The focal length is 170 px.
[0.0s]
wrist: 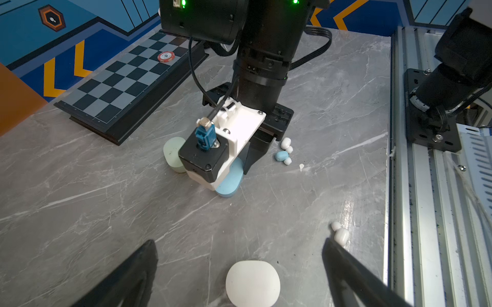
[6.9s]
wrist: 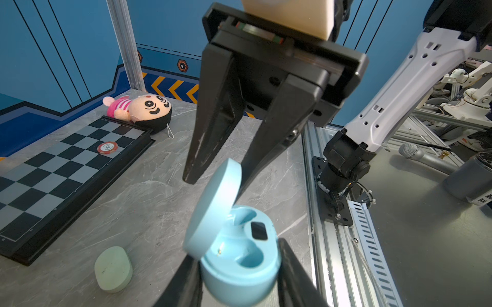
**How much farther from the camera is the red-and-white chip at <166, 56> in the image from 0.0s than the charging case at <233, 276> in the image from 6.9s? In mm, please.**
340 millimetres

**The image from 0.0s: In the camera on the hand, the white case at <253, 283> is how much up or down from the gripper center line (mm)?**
Down by 115 millimetres

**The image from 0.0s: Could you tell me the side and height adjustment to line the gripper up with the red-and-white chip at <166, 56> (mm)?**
Left by 168 millimetres and up by 90 millimetres

